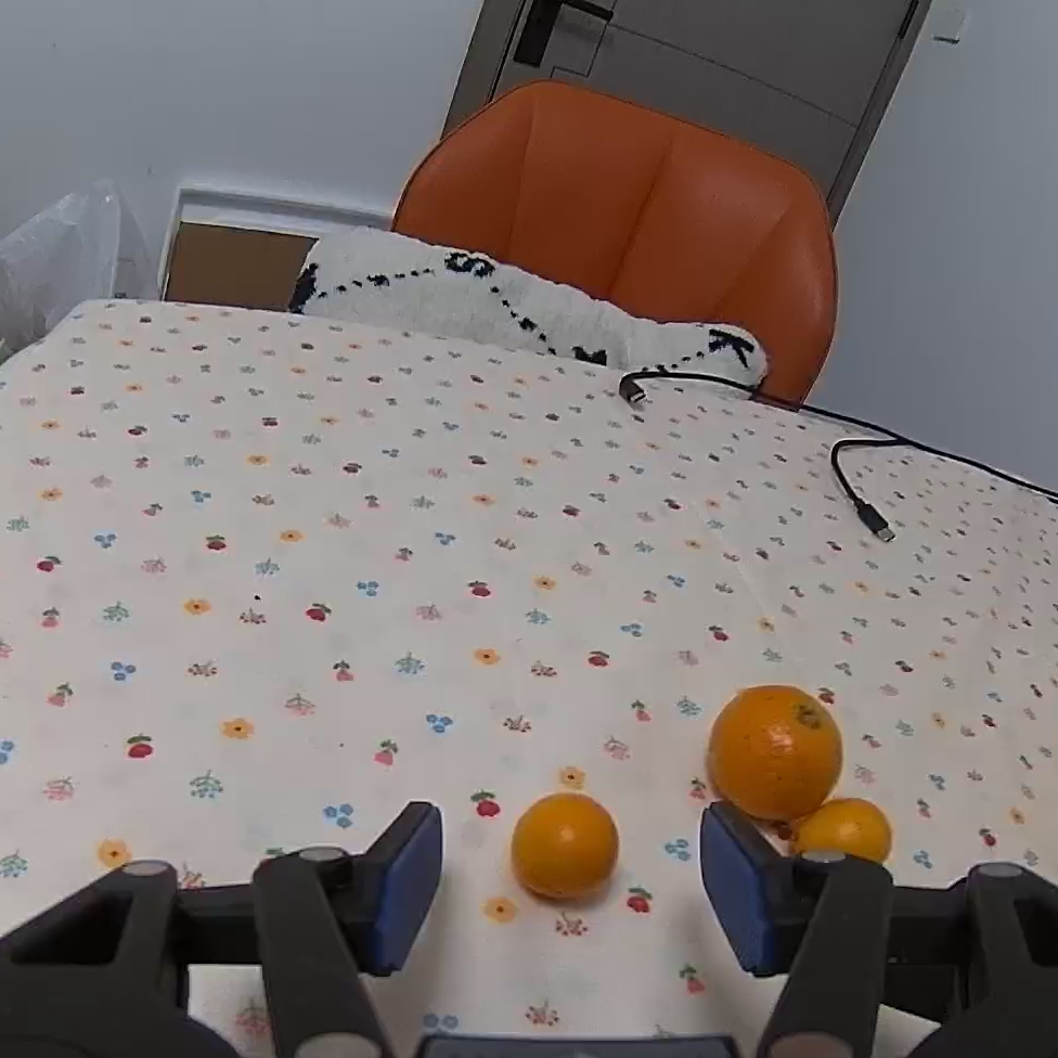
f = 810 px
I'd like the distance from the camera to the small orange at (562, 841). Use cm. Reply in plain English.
The estimated depth of the small orange at (562, 841) from the camera is 17.6 centimetres.
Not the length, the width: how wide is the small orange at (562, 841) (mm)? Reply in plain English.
From the image, the width of the small orange at (562, 841) is estimated at 25 millimetres.
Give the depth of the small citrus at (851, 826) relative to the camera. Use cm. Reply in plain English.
Along the camera's viewing axis, the small citrus at (851, 826) is 20.7 centimetres out.
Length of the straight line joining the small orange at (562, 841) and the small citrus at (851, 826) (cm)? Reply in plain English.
The estimated distance from the small citrus at (851, 826) to the small orange at (562, 841) is 8.4 centimetres.
